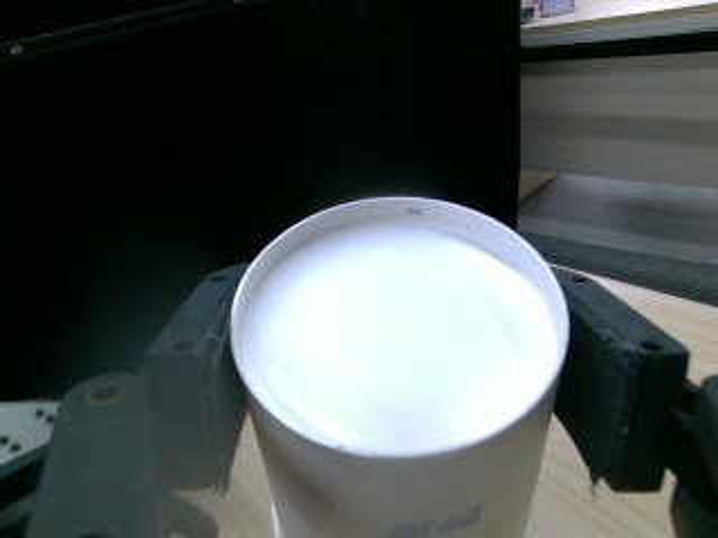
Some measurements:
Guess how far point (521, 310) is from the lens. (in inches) Somewhere near 3.2 inches.
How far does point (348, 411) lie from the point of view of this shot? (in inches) The camera is 2.8 inches from point (348, 411).
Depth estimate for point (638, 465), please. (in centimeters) Roughly 7.4 centimeters from the viewpoint.
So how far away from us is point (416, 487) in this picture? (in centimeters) 6.6 centimeters.
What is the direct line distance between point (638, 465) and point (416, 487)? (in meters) About 0.035 meters, straight-line.
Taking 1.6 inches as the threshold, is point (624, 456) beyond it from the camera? yes
